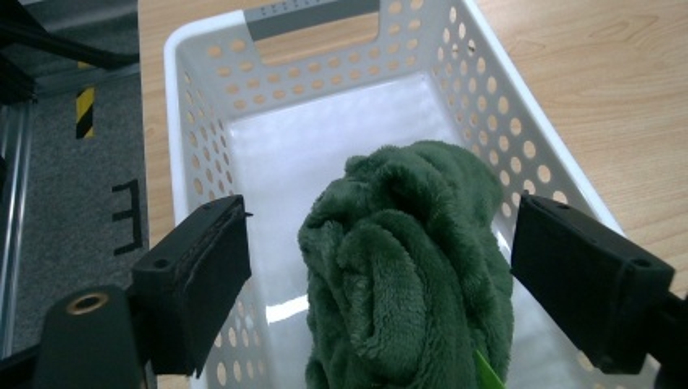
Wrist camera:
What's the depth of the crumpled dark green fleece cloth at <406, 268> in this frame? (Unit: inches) About 4.6 inches
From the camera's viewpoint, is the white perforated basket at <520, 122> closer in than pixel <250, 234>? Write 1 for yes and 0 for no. 1
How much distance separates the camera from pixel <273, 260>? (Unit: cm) About 21.6 centimeters
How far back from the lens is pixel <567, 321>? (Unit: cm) About 7.8 centimeters
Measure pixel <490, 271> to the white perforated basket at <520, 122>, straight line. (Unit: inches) About 3.0 inches
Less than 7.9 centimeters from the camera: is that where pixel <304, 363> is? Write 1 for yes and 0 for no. 0
